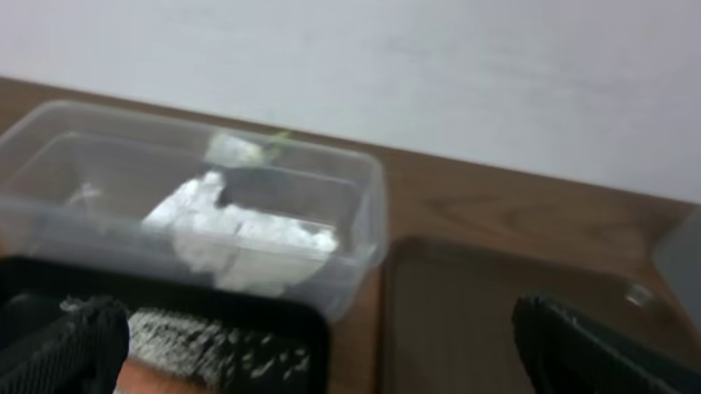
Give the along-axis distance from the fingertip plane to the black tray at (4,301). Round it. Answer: approximately 18 cm
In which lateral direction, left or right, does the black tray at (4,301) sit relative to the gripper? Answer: left
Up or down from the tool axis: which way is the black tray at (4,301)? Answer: down
